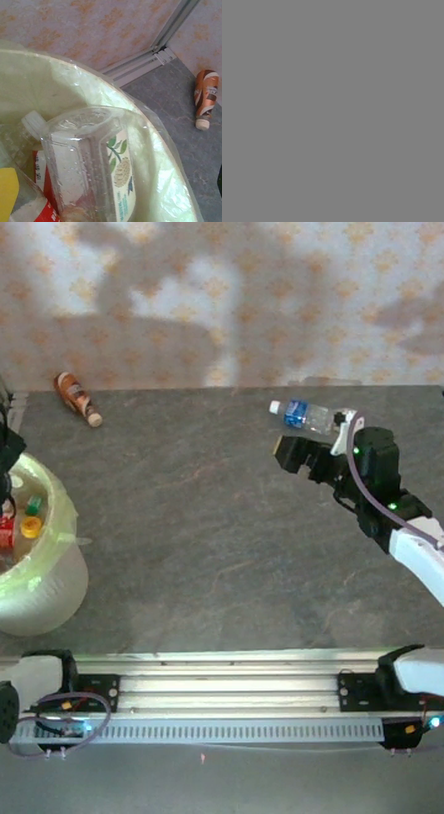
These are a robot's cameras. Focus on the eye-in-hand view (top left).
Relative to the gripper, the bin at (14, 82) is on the left.
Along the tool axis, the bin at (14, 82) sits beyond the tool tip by 0.103 m.
